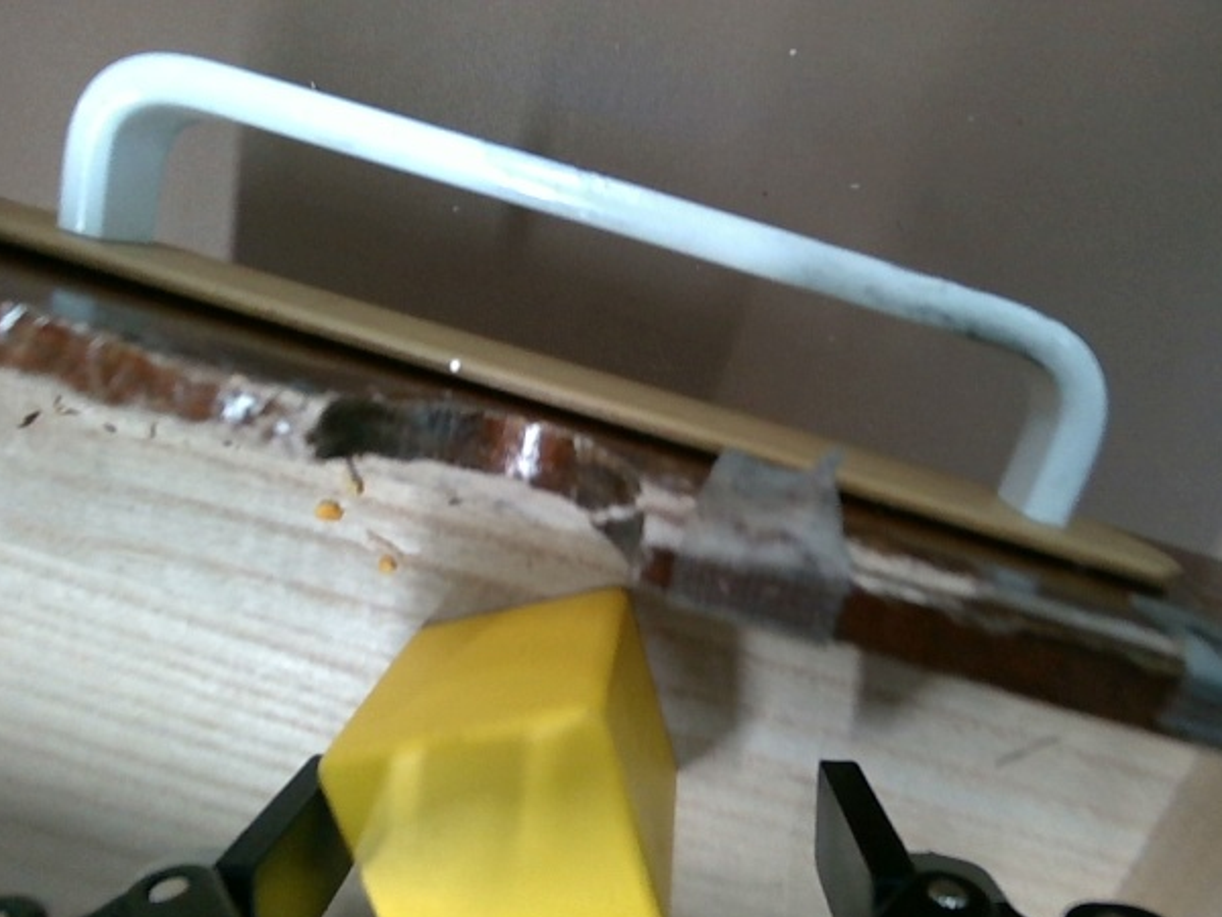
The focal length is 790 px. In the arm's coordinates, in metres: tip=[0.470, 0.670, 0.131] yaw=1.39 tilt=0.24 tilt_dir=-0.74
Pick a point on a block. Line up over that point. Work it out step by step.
Block: pixel (502, 775)
Where the gripper would land: (592, 779)
Offset right in the picture ≈ -0.009 m
Offset up in the picture ≈ 0.026 m
Picture right, in the arm's axes = (cos(yaw), sin(yaw)) = (cos(1.39), sin(1.39)) = (0.180, 0.984)
Picture up, in the arm's axes = (-sin(yaw), cos(yaw)) = (-0.984, 0.180)
Move = offset right × picture right + offset up × picture up = -0.009 × (0.180, 0.984) + 0.026 × (-0.984, 0.180) = (-0.027, -0.004) m
Goal = tip + move = (0.470, 0.670) + (-0.027, -0.004) = (0.443, 0.666) m
Length of the move = √((-0.027)² + (-0.004)²) = 0.027 m
Lined up to begin with (within 0.02 m)? 0.027 ≥ 0.02, so no
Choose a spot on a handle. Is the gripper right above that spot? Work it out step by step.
Handle: pixel (147, 96)
Where the gripper would land: (592, 779)
Offset right in the picture ≈ -0.062 m
Offset up in the picture ≈ 0.129 m
Picture right, in the arm's axes = (cos(yaw), sin(yaw)) = (cos(1.39), sin(1.39)) = (0.180, 0.984)
Picture up, in the arm's axes = (-sin(yaw), cos(yaw)) = (-0.984, 0.180)
Move = offset right × picture right + offset up × picture up = -0.062 × (0.180, 0.984) + 0.129 × (-0.984, 0.180) = (-0.138, -0.038) m
Goal = tip + move = (0.470, 0.670) + (-0.138, -0.038) = (0.332, 0.632) m
Length of the move = √((-0.138)² + (-0.038)²) = 0.143 m
Lined up (within 0.02 m)? 0.143 ≥ 0.02, so no
